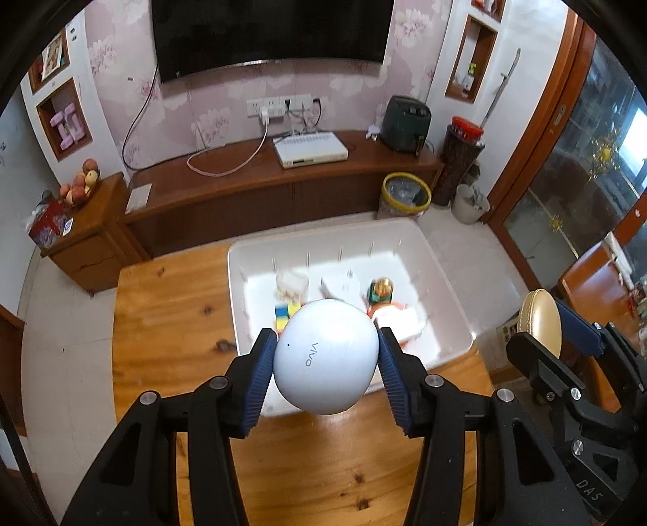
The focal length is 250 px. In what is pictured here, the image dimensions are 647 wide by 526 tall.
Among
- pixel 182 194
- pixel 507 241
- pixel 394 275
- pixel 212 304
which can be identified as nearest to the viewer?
pixel 212 304

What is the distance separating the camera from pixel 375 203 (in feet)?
4.552

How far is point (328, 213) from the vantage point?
1349mm

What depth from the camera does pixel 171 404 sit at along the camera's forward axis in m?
0.068

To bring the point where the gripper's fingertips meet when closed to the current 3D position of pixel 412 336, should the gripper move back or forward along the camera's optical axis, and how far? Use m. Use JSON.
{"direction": "forward", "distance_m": 0.187}

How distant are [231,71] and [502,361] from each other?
1.937 metres

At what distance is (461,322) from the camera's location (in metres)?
0.320

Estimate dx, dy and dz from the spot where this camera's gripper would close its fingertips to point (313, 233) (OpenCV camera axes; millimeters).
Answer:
(-16, -91, 246)

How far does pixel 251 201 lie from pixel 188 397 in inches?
44.10

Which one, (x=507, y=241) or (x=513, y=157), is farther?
(x=507, y=241)

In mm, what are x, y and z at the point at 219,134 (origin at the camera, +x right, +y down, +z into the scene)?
(-555, -718, 1089)

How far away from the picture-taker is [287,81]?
3.152ft

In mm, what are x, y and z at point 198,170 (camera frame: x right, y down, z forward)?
(-606, -485, 1019)

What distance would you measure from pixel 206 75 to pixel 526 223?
201.2 cm

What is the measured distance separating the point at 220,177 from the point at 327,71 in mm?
764

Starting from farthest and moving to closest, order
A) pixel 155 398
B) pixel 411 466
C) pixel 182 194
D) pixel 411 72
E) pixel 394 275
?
pixel 411 72, pixel 182 194, pixel 394 275, pixel 411 466, pixel 155 398

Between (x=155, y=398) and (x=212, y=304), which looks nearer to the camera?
(x=155, y=398)

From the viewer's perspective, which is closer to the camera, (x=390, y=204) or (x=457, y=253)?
(x=390, y=204)

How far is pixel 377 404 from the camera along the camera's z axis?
0.325m

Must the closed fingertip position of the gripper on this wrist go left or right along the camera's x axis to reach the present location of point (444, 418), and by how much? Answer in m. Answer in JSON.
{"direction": "right", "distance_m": 0.037}

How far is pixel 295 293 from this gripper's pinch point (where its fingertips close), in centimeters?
23.0

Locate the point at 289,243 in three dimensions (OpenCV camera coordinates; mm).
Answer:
(-54, -42, 380)

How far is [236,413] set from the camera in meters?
0.069

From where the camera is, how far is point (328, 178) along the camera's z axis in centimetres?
111.9

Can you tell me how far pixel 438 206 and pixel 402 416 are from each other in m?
1.754

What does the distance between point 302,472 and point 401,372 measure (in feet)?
1.006

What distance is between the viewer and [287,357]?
10.3 cm
